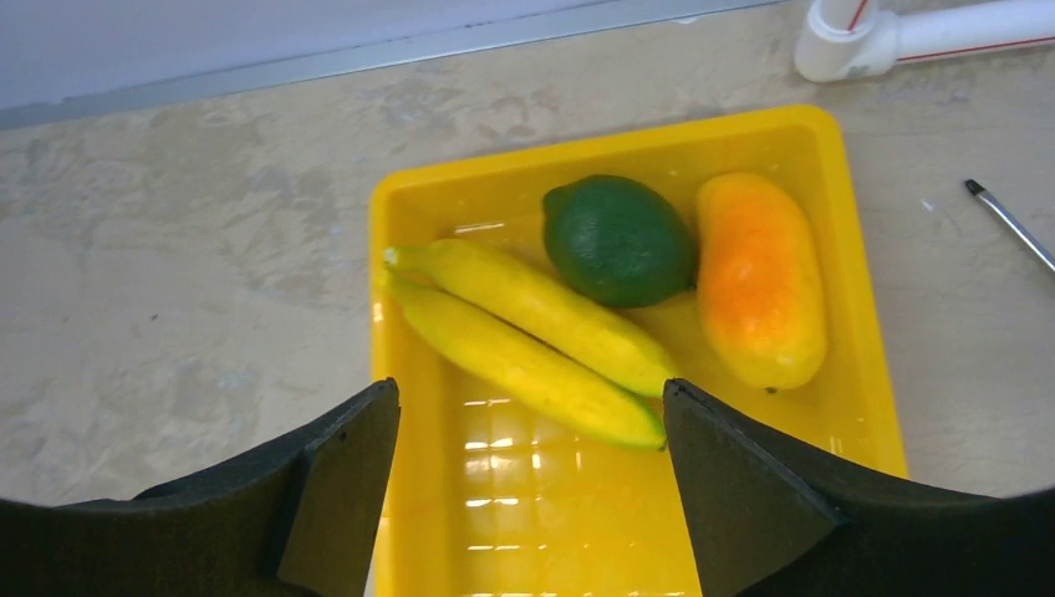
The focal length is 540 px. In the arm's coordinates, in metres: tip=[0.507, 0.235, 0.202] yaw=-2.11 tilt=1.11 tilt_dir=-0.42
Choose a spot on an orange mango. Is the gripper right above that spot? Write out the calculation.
Orange mango: pixel (759, 291)
Going straight down, the gripper lands at: (594, 429)
Gap right in the picture ≈ 0.083 m
Gap up in the picture ≈ 0.062 m
Picture right, in the arm's axes = (cos(yaw), sin(yaw)) = (cos(-2.11), sin(-2.11)) = (-0.513, -0.858)
Picture up, in the arm's axes = (-sin(yaw), cos(yaw)) = (0.858, -0.513)
Move = gap right · picture right + gap up · picture up = 0.083 · (-0.513, -0.858) + 0.062 · (0.858, -0.513) = (0.011, -0.103) m
New position = tip + move = (0.507, 0.235) + (0.011, -0.103) = (0.518, 0.132) m
Length of the move = √(0.011² + (-0.103)²) = 0.104 m
Lined up (within 0.02 m)? 0.104 ≥ 0.02, so no
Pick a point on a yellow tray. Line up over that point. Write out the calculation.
Yellow tray: pixel (533, 510)
Going straight down, the gripper lands at: (594, 429)
Gap right in the picture ≈ -0.042 m
Gap up in the picture ≈ -0.044 m
Picture right, in the arm's axes = (cos(yaw), sin(yaw)) = (cos(-2.11), sin(-2.11)) = (-0.513, -0.858)
Picture up, in the arm's axes = (-sin(yaw), cos(yaw)) = (0.858, -0.513)
Move = gap right · picture right + gap up · picture up = -0.042 · (-0.513, -0.858) + (-0.044) · (0.858, -0.513) = (-0.016, 0.059) m
New position = tip + move = (0.507, 0.235) + (-0.016, 0.059) = (0.491, 0.294) m
Length of the move = √((-0.016)² + 0.059²) = 0.061 m
Lined up before the move (within 0.02 m)? 0.061 ≥ 0.02, so no
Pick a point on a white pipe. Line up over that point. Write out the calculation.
White pipe: pixel (855, 40)
Going straight down, the gripper lands at: (594, 429)
Gap right in the picture ≈ 0.145 m
Gap up in the picture ≈ 0.196 m
Picture right, in the arm's axes = (cos(yaw), sin(yaw)) = (cos(-2.11), sin(-2.11)) = (-0.513, -0.858)
Picture up, in the arm's axes = (-sin(yaw), cos(yaw)) = (0.858, -0.513)
Move = gap right · picture right + gap up · picture up = 0.145 · (-0.513, -0.858) + 0.196 · (0.858, -0.513) = (0.094, -0.225) m
New position = tip + move = (0.507, 0.235) + (0.094, -0.225) = (0.601, 0.010) m
Length of the move = √(0.094² + (-0.225)²) = 0.244 m
Lined up before the move (within 0.02 m)? 0.244 ≥ 0.02, so no
